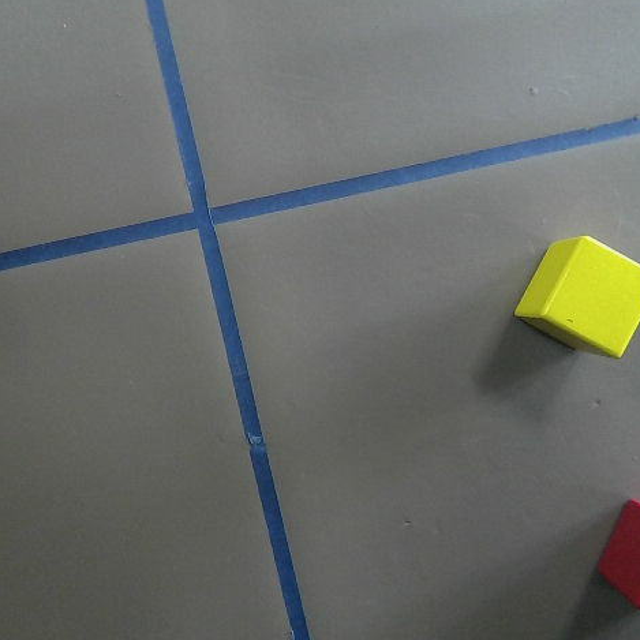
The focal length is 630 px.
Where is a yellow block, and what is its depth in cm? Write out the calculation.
Pixel: (588, 295)
Opposite edges: (538, 269), (638, 322)
Size in pixels = sqrt((638 - 538)**2 + (322 - 269)**2) = 113 px
True size ~ 6.1 cm
Distance from the camera = focal length * true size / size in pixels = 630 * 6.1 / 113 = 34.0 cm
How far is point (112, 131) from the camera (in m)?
0.361
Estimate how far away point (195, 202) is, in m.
0.365
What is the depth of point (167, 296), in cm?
36.6
